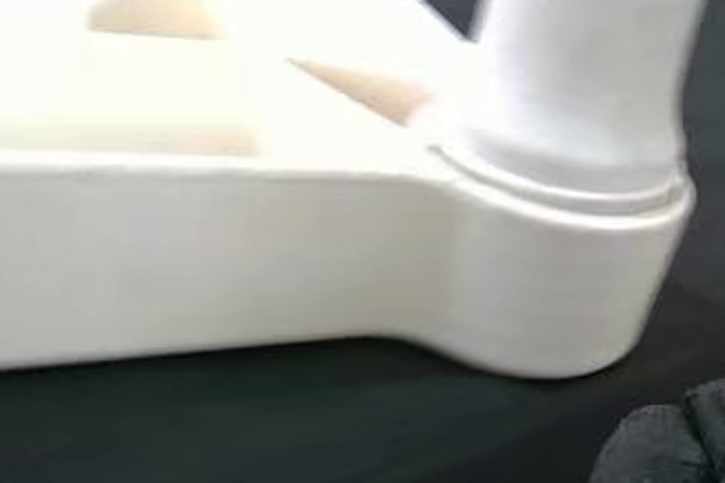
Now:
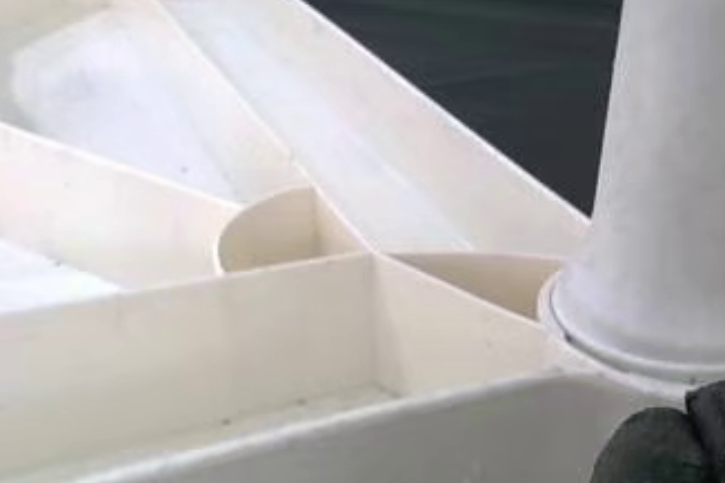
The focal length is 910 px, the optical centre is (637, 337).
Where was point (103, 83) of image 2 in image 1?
out of view
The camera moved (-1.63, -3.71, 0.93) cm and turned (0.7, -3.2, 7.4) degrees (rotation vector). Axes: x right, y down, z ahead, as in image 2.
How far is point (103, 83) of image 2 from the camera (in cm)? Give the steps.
Same point in image 1: out of view, so can't triangulate
Estimated depth: about 35.6 cm
